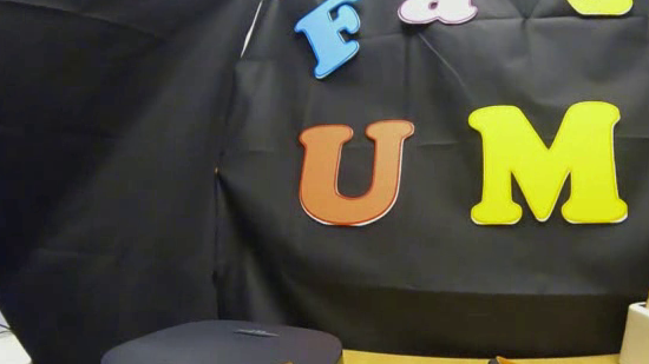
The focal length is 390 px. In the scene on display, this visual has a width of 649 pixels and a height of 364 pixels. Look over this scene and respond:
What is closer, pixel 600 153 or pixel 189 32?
pixel 600 153

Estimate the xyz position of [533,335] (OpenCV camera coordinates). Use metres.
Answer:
(0.418, 0.357, 0.617)

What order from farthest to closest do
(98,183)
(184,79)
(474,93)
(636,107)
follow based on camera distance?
(184,79), (98,183), (474,93), (636,107)

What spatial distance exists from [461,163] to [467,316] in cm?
37.3

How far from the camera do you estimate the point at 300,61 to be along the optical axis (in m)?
1.095

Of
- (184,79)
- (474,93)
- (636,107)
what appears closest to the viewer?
(636,107)

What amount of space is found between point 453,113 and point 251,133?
56.9cm

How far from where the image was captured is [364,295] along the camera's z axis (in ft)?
2.638

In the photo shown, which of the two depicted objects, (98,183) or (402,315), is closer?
(402,315)

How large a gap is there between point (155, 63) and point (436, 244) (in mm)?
957

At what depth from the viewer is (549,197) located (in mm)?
636

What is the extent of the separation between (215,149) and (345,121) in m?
0.418

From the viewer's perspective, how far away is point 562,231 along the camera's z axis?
24.14 inches

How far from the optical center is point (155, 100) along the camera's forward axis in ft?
3.236

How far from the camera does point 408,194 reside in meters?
0.805

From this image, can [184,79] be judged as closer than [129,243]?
No

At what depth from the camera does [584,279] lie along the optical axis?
57.1 centimetres

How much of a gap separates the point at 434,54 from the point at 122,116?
841 millimetres

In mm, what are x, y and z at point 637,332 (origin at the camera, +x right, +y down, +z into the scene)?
(530, 293, 425)

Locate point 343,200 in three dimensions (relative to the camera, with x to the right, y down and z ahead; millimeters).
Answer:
(46, 50, 882)

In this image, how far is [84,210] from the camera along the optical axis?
83.8 centimetres

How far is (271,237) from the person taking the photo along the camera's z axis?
37.23 inches

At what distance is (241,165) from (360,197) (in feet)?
1.245
